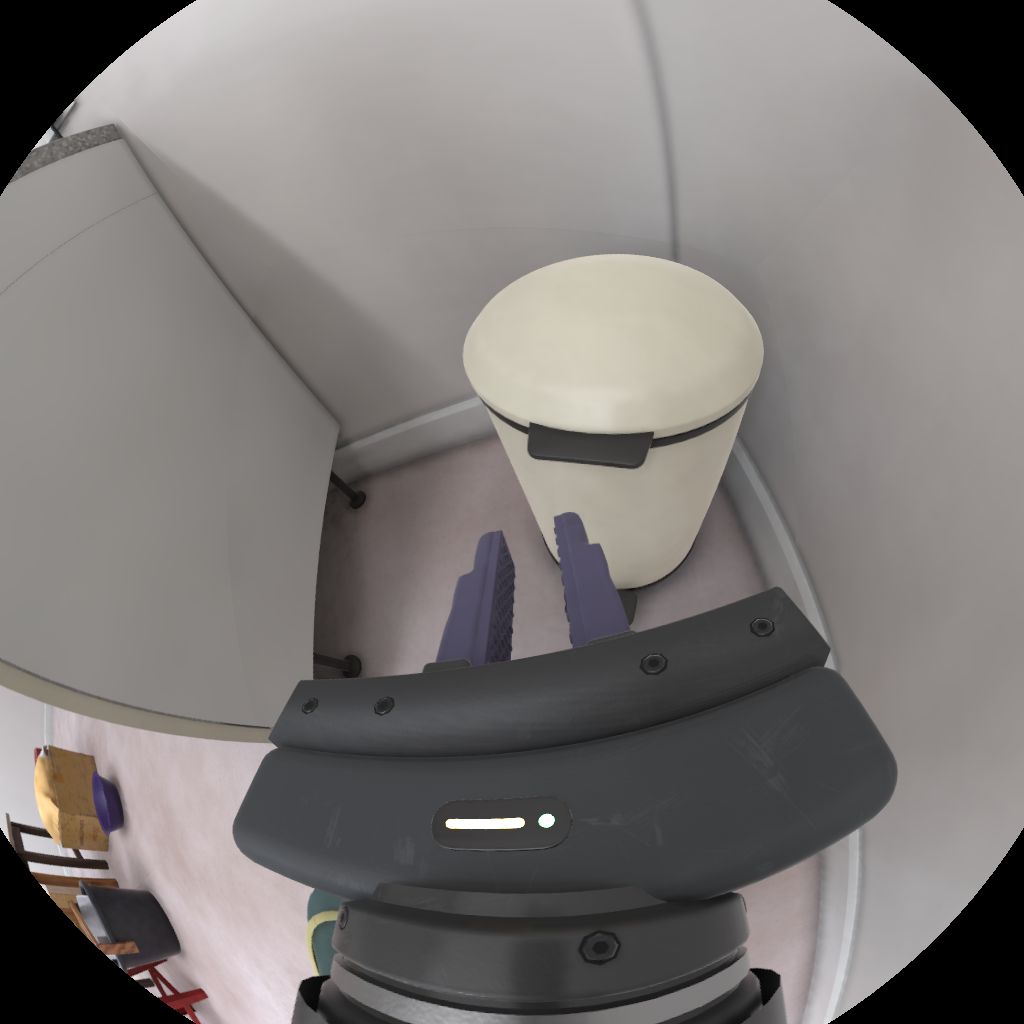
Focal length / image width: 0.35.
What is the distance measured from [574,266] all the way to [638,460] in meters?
0.198

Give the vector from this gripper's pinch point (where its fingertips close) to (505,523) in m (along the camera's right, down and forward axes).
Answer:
(-0.020, 0.006, 0.458)

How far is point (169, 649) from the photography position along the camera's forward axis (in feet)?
0.693

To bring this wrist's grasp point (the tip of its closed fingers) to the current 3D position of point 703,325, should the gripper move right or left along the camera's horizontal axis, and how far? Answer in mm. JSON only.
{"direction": "right", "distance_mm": 119}

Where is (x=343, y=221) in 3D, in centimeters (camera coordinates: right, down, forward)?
(-21.8, -37.7, 32.7)

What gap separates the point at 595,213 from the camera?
1.212 ft

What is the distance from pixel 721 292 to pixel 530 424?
0.646 ft

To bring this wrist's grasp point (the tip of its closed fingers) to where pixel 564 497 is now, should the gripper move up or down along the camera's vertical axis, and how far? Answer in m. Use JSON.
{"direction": "up", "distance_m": 0.025}

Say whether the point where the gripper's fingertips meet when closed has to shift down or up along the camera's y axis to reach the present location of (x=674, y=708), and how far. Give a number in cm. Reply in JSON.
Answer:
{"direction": "down", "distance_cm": 1.6}

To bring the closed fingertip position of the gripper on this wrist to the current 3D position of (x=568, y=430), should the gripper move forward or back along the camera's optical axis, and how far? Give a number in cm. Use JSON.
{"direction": "forward", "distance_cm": 6.0}

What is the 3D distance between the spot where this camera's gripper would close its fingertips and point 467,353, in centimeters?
18.8

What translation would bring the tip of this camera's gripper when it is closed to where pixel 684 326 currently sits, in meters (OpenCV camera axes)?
(0.104, -0.135, 0.046)

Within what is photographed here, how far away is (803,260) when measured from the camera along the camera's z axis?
0.641ft

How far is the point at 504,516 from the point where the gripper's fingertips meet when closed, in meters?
0.465

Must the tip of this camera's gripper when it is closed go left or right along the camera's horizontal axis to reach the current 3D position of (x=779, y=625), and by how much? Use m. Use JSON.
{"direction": "right", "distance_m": 0.037}

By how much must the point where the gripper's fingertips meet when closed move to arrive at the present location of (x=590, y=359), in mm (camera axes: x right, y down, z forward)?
(39, -106, 54)

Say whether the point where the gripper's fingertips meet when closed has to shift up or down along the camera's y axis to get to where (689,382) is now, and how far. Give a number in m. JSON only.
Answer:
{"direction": "up", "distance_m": 0.090}

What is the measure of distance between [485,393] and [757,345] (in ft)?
0.669

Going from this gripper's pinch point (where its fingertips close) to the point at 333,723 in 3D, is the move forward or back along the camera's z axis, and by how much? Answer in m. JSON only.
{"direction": "back", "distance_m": 0.094}

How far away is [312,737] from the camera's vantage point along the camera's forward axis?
0.181ft
